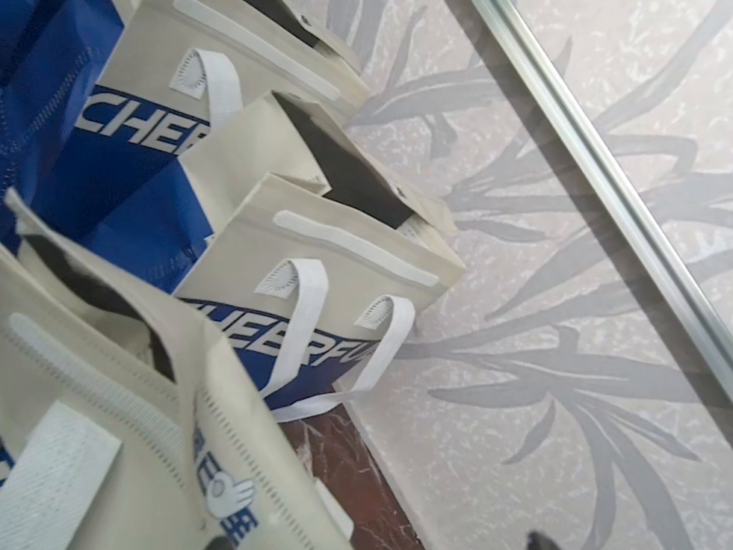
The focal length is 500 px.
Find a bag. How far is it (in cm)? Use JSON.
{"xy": [277, 230], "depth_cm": 26.5}
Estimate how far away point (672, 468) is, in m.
0.532
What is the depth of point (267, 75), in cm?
36.3
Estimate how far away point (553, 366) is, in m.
0.567
